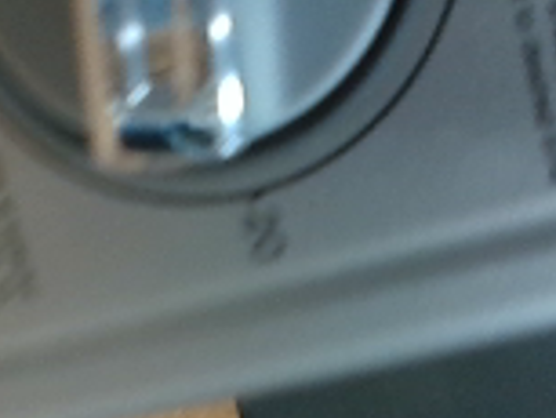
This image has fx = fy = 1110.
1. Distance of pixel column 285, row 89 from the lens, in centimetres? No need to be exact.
The camera is 9 cm from pixel column 285, row 89.
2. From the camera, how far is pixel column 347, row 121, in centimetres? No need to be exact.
It's roughly 9 cm from the lens.
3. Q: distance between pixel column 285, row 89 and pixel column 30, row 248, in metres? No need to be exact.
Close to 0.03 m.
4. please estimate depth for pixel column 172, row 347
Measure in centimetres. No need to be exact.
Maybe 9 cm.
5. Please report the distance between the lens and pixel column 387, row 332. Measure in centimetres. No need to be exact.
The camera is 9 cm from pixel column 387, row 332.
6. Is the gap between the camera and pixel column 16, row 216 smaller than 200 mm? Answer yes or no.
yes
